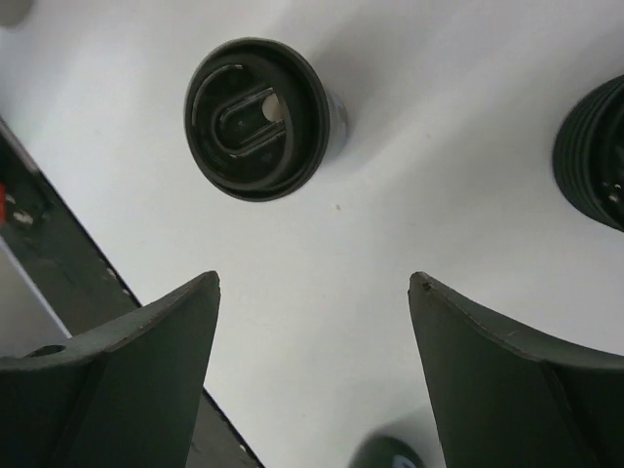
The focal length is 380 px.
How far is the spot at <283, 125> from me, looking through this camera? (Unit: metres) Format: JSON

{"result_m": 0.196}

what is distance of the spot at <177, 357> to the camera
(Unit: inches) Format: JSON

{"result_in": 4.1}

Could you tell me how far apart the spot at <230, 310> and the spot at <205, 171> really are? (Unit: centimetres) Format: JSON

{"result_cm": 19.0}

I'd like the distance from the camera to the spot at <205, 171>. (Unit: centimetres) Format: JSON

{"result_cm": 21.7}

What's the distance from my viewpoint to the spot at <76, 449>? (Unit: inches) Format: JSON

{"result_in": 2.6}

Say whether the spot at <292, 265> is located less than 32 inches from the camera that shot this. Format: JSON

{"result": true}

